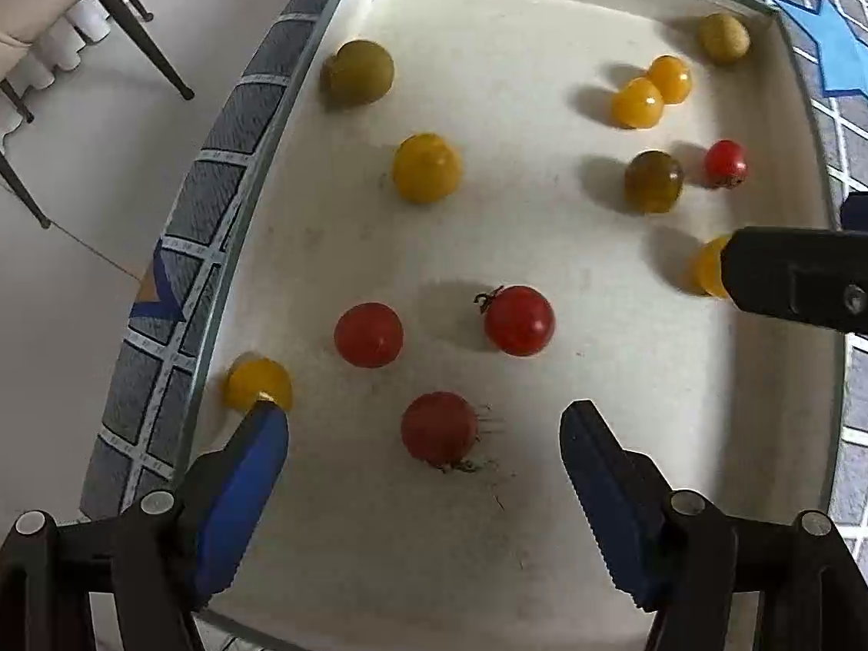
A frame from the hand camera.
Prompt: Is the small red tomato near 518,317 too wide to fit in a gripper that opens to 4cm? Reply YES or NO.
Response: NO

Prompt: Relative to the white tray near 476,582, how far left/right, up/down and forward/back is the small red tomato near 518,317, using the camera's directions?
Response: Right by 1.1cm, up by 8.9cm, forward by 0.5cm

